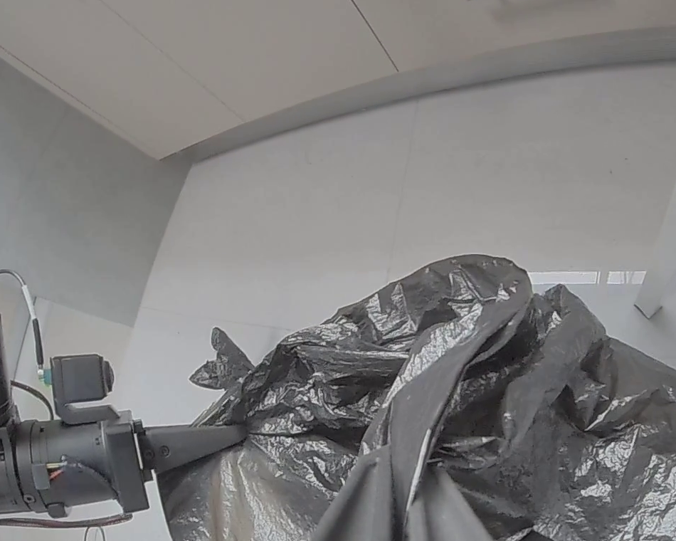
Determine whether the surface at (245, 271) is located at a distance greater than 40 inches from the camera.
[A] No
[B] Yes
A
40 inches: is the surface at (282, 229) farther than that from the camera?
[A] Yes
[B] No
B
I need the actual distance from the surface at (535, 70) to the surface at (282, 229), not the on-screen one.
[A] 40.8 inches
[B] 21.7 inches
B
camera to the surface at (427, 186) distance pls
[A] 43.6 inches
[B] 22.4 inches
B
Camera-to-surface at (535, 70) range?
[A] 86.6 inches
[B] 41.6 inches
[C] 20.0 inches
C
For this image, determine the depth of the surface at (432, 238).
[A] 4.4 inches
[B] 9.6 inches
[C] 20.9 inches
C
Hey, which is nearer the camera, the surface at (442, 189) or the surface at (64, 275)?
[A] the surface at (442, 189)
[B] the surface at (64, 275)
A
